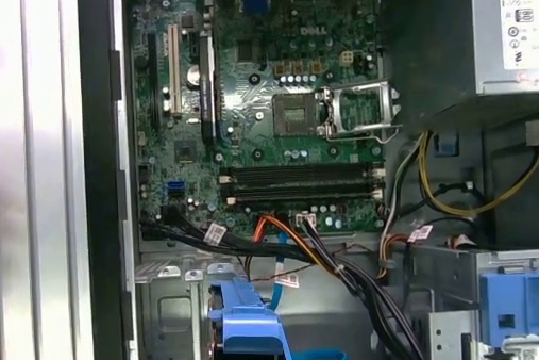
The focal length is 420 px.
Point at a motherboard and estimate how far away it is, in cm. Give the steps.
Pixel: (237, 79)
Edge pixels: (135, 117), (379, 110)
Apparent span = √((379 − 135)² + (117 − 110)²) = 244 px
Real span ≈ 24.3 cm
Distance = focal length × real span / apparent span = 420 × 24.3 / 244 = 41.8 cm
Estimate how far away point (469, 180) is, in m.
0.43
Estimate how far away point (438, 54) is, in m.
0.33
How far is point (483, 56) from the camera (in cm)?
28.0
